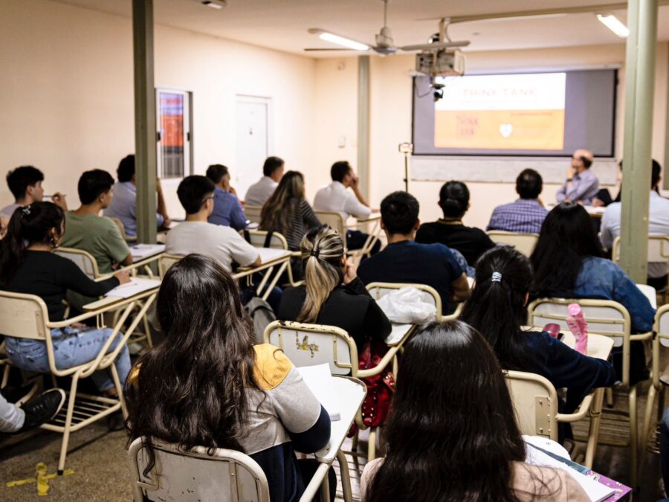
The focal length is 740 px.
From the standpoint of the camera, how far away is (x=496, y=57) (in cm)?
985

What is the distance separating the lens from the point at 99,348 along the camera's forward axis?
3.43 m

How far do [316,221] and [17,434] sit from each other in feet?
8.62

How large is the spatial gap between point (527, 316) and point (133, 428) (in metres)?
1.66

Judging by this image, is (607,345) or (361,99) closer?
(607,345)

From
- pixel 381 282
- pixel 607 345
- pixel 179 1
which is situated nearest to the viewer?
pixel 607 345

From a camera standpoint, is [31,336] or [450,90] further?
[450,90]

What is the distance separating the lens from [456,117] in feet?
33.5

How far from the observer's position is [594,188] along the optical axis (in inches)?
305

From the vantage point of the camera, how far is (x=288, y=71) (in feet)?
32.7

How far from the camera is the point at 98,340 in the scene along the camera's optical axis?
11.3 feet

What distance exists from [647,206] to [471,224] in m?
6.22

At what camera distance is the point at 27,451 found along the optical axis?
11.2ft

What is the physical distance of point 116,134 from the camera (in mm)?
7018

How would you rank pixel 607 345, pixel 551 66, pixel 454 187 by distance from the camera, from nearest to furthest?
pixel 607 345, pixel 454 187, pixel 551 66

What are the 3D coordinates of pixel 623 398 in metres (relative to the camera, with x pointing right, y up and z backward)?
(1.58, -0.81, -4.10)

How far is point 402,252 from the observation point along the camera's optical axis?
3.54m

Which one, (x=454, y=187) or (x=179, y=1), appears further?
(x=179, y=1)

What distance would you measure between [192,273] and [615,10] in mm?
5996

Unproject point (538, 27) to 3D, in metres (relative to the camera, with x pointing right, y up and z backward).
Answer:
(2.09, 2.29, -7.64)

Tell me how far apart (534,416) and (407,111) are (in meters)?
8.66

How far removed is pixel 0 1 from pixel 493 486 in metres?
5.69

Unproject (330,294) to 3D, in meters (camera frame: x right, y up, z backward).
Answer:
(-0.02, -0.17, -2.80)
